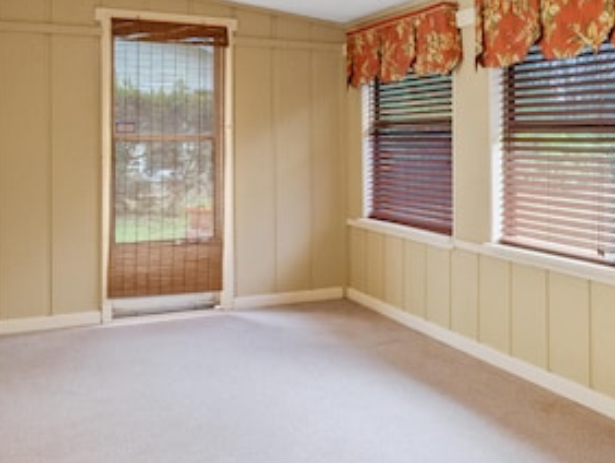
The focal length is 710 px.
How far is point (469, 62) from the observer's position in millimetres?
4097

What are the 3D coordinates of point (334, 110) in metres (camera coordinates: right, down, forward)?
(0.23, -0.99, 5.74)

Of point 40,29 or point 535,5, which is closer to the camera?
point 535,5

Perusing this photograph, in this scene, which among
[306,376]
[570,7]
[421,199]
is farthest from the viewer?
[421,199]

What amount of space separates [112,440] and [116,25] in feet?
9.63

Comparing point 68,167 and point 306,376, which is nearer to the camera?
point 306,376

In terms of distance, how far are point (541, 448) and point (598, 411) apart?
1.62 ft

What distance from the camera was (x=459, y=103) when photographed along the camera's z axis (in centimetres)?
422

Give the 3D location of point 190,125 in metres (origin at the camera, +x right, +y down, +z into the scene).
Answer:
(-0.85, -0.80, 5.37)

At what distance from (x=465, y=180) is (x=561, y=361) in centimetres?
120

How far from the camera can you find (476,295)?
14.0 feet

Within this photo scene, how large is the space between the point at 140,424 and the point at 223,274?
2124 mm

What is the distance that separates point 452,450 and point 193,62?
3.43 metres

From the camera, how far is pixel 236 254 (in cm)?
559

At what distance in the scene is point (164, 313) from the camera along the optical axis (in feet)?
18.2

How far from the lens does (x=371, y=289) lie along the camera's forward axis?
5531 millimetres

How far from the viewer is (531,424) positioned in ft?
10.8

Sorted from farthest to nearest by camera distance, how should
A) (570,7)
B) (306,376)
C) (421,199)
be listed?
1. (421,199)
2. (306,376)
3. (570,7)

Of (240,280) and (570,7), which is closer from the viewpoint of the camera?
(570,7)

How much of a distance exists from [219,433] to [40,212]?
8.00 ft

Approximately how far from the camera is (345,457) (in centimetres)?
309

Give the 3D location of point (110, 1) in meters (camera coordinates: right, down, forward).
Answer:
(-1.38, -1.63, 5.05)

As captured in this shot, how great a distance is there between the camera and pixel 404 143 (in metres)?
5.03
